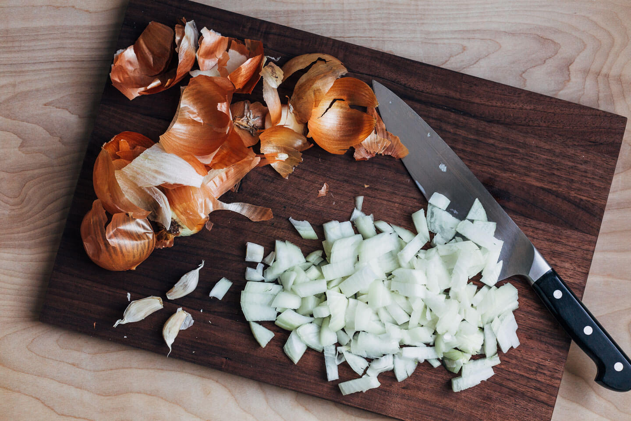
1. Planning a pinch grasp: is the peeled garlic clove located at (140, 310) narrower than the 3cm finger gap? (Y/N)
Y
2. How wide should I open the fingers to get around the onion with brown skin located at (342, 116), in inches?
2.3in
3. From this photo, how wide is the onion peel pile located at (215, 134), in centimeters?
16.6cm
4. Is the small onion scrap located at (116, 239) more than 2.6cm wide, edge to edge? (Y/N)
Y
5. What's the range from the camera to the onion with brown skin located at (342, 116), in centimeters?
44.0cm
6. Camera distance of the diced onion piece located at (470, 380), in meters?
0.446m
